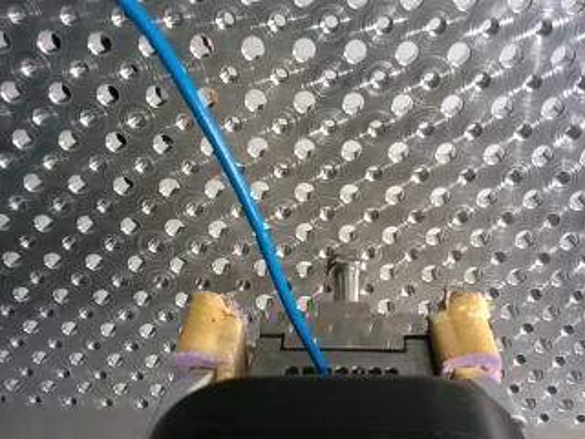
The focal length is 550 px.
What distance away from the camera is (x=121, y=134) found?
23.9 centimetres

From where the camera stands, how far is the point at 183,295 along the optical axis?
274 millimetres

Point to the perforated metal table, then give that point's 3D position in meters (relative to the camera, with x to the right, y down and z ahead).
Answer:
(534, 138), at (0.100, -0.034, 0.223)

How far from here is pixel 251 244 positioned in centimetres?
25.7

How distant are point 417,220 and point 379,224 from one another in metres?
0.02

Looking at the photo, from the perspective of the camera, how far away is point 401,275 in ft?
0.85

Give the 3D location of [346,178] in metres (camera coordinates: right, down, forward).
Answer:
(0.023, -0.018, 0.239)

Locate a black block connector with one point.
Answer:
[344,335]

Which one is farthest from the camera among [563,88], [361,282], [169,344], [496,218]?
[169,344]

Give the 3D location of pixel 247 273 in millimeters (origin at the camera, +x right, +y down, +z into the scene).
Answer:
(-21, 26, 265)

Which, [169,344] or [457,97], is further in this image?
[169,344]

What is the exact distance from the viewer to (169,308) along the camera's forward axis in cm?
27.8

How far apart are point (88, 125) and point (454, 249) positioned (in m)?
0.17

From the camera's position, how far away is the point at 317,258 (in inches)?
10.15

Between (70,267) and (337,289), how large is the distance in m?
0.13

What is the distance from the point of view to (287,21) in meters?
0.21

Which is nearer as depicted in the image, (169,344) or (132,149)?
(132,149)

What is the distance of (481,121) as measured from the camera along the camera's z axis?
222 millimetres

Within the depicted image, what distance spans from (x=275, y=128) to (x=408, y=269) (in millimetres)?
91
